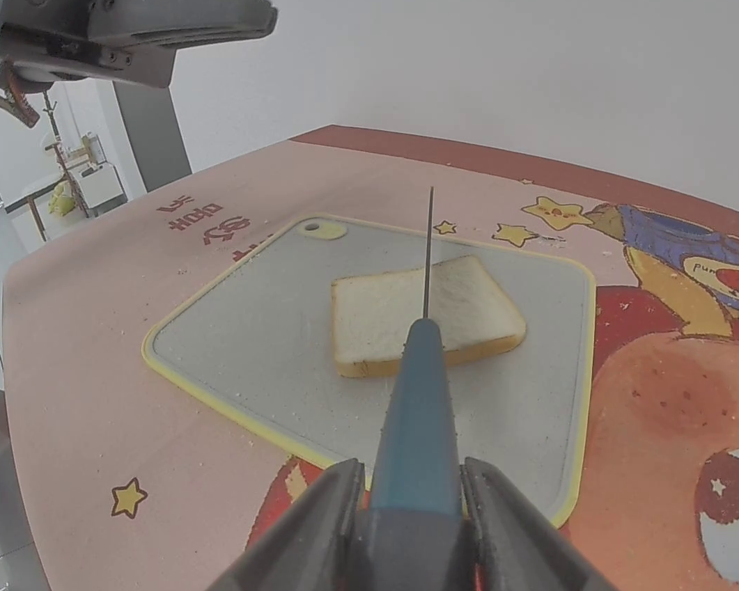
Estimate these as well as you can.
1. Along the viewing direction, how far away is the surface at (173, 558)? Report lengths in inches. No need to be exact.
5 in
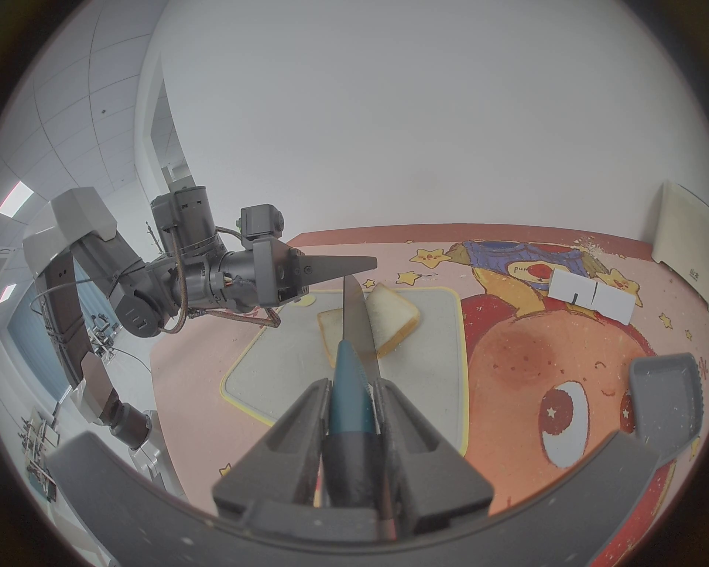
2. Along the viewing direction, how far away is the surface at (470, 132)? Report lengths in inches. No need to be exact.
11 in
